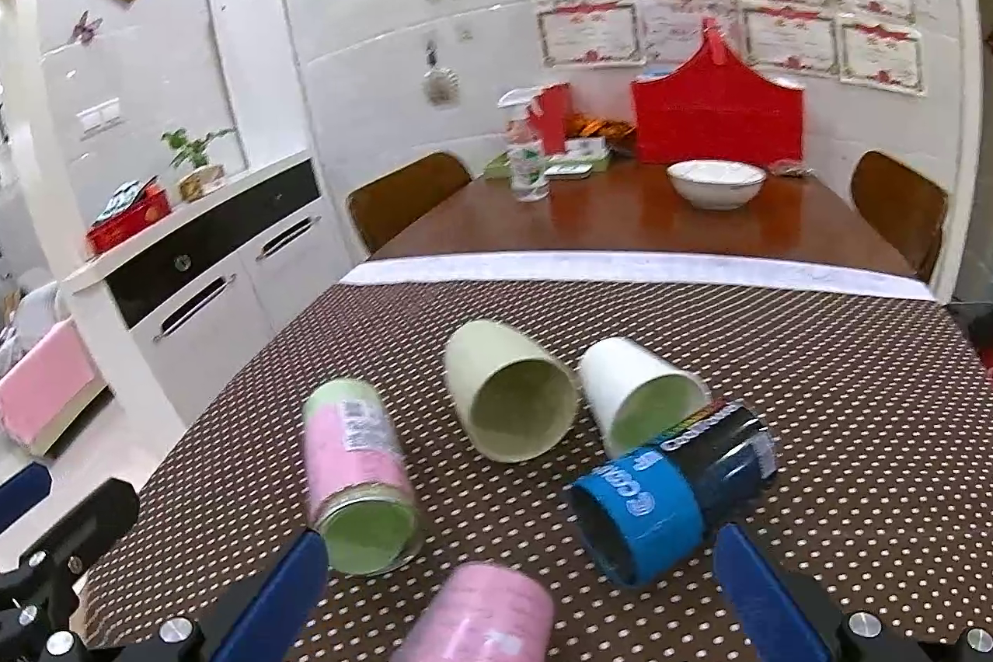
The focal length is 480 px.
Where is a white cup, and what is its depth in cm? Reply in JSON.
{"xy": [636, 395], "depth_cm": 29.3}
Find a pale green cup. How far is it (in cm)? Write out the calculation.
Location: (512, 395)
Opposite edges: (444, 348), (562, 439)
Size in pixels = sqrt((562 - 444)**2 + (439 - 348)**2) = 149 px
Actual size ~ 11.6 cm
Depth = focal length * actual size / size in pixels = 480 * 11.6 / 149 = 37.4 cm
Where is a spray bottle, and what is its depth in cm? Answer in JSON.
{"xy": [525, 158], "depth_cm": 82.4}
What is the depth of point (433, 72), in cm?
119.0
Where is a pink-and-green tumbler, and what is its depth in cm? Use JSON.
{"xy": [360, 476], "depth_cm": 26.4}
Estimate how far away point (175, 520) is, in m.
0.338
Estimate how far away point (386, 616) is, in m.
0.261
